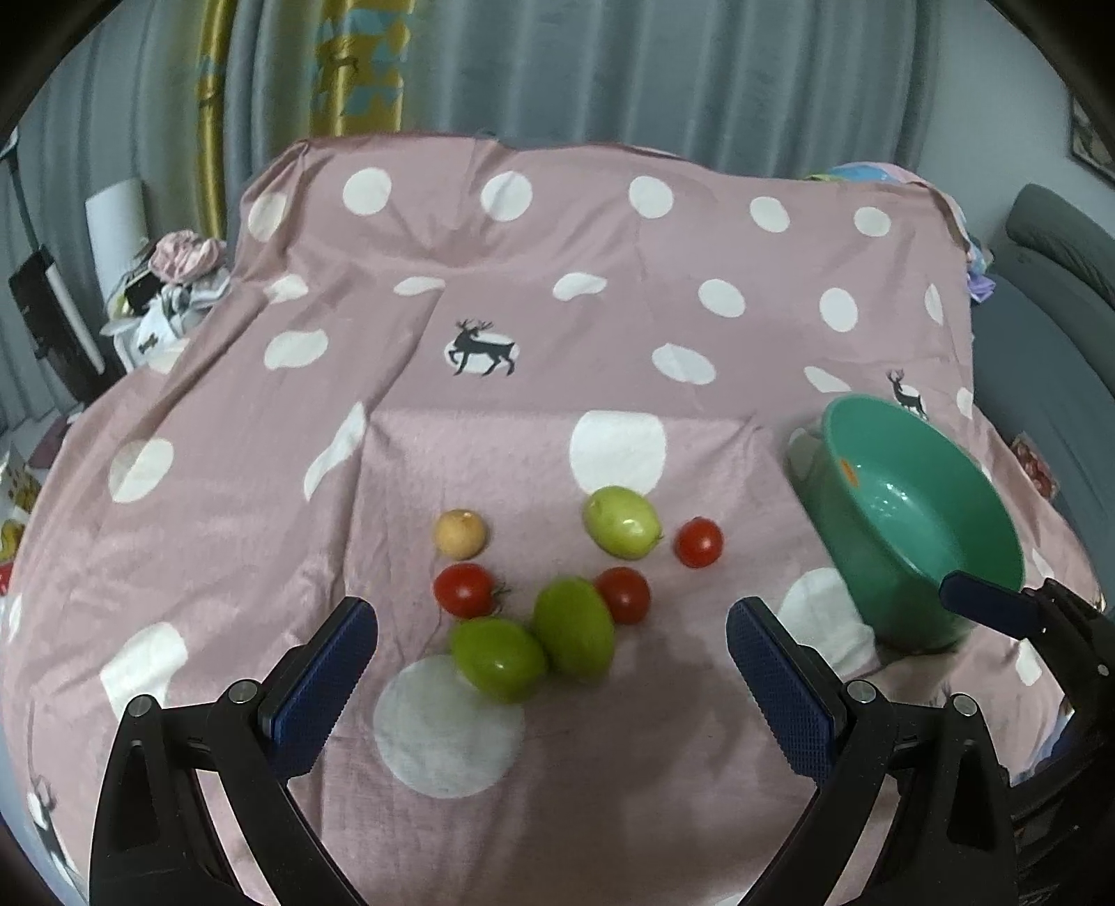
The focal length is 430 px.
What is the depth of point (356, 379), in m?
0.33
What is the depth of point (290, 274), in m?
0.44
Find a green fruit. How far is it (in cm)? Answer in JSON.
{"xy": [621, 520], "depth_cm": 22.6}
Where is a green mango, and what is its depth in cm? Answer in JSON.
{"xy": [575, 627], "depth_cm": 17.4}
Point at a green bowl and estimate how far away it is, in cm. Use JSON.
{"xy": [900, 507], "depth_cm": 28.7}
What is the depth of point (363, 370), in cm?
33.2
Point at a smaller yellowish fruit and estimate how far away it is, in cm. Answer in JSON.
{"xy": [458, 530], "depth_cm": 21.6}
